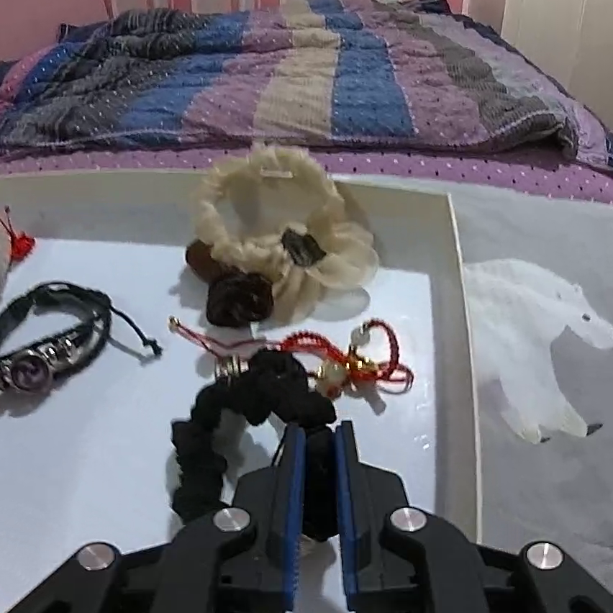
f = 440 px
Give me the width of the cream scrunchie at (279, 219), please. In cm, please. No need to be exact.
6 centimetres

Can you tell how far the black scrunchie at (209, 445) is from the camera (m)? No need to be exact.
0.14 metres

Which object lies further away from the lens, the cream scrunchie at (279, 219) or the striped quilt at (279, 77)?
The striped quilt

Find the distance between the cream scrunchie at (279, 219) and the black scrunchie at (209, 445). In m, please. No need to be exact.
0.12 metres

